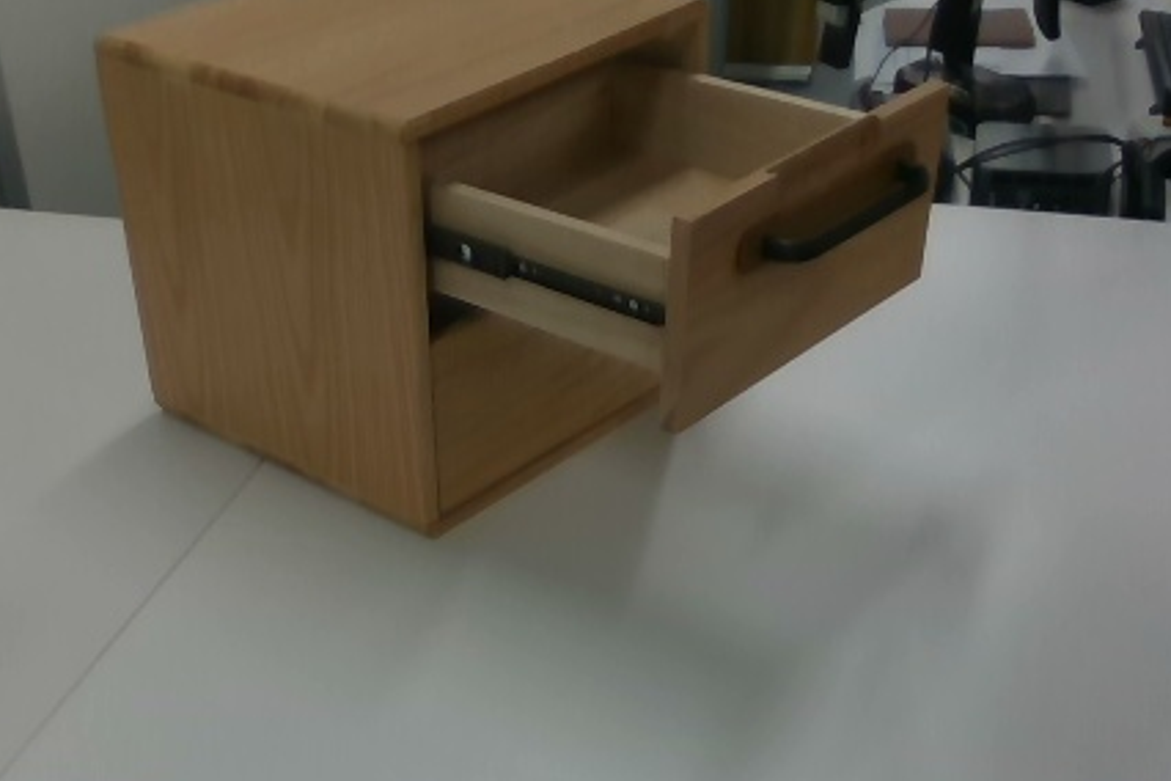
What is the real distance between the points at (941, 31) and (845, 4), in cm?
10.2
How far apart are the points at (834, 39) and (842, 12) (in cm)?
1.6
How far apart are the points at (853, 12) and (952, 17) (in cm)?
9.4
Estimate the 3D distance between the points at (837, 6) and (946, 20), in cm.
10.3
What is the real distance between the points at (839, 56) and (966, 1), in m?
0.097
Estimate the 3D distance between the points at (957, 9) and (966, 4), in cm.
0.7
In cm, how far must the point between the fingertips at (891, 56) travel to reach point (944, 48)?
4.3
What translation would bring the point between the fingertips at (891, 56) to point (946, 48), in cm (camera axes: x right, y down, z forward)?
3.9, -1.0, 1.5
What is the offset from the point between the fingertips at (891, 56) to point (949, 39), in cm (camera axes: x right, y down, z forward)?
4.0, -1.4, 1.2
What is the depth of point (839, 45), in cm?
100.3
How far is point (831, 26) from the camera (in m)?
0.999
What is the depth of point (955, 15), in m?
1.041
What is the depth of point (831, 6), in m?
0.994
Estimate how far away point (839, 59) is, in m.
1.009
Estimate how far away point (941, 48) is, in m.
1.057
